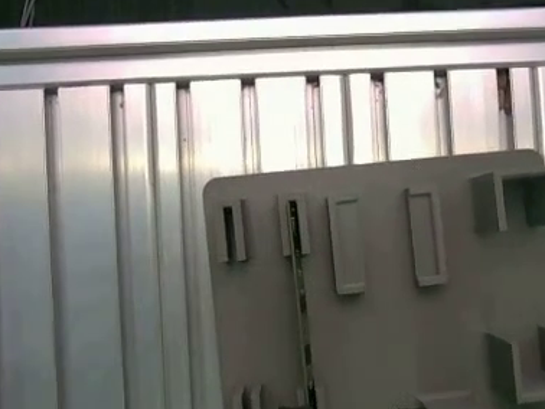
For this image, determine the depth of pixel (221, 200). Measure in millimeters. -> About 322 mm.
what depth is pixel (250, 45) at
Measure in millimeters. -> About 358 mm.
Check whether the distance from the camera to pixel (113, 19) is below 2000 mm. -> Yes.
